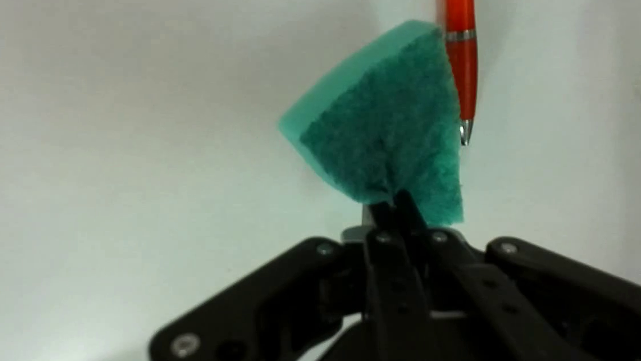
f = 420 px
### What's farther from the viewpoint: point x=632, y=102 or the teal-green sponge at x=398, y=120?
point x=632, y=102

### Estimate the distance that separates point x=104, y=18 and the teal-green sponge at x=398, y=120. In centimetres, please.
11.3

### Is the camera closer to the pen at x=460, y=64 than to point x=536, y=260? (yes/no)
no

